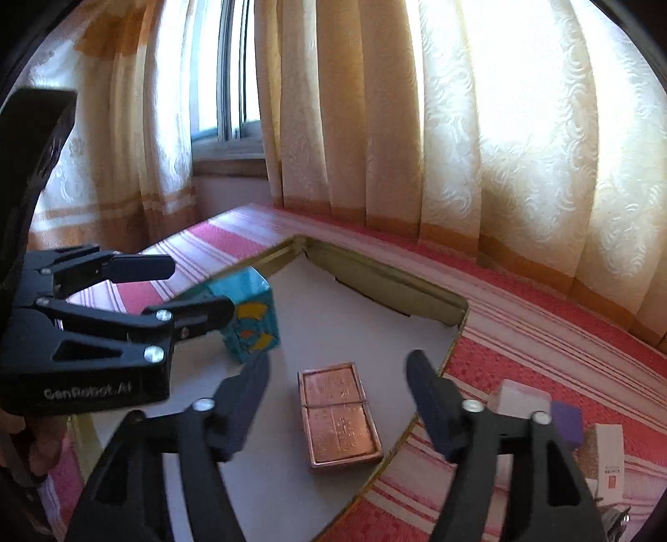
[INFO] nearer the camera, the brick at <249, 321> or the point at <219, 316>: point at <219, 316>
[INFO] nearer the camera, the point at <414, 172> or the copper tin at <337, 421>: copper tin at <337, 421>
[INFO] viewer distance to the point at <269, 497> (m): 0.107
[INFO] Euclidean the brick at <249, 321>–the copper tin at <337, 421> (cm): 9.0
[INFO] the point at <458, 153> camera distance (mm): 257
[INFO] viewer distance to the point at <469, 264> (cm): 33.4
